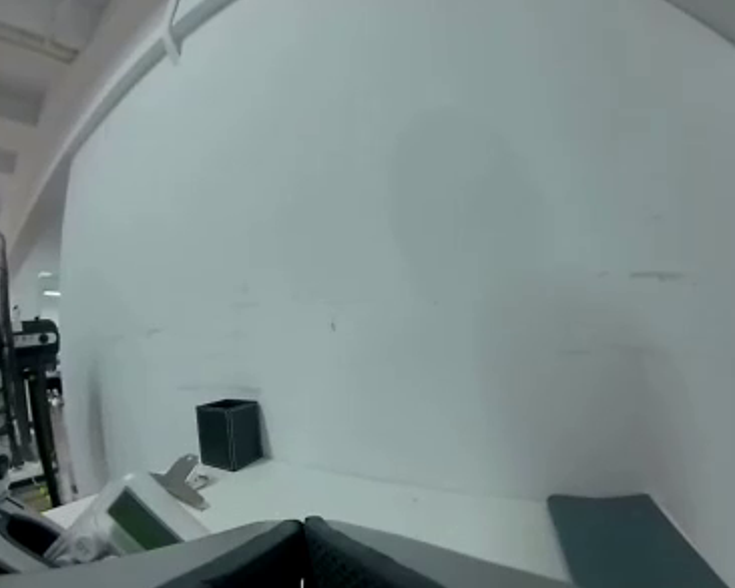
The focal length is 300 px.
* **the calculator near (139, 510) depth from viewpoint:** 4.3 inches
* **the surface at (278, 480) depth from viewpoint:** 17.0 inches
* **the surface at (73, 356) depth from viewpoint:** 38.5 inches
